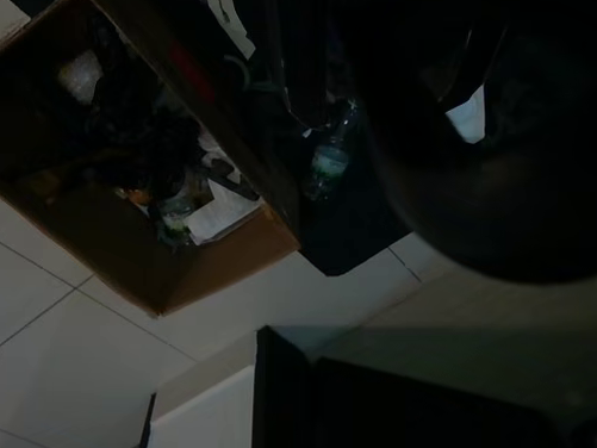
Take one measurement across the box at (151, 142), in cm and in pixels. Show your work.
Actual size ≈ 30.2 cm
Opposite edges: (45, 231), (223, 83)
Apparent size = √((223 − 45)² + (231 − 83)²) = 231 px
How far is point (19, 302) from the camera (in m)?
0.862
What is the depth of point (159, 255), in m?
0.775
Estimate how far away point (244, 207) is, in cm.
71.6
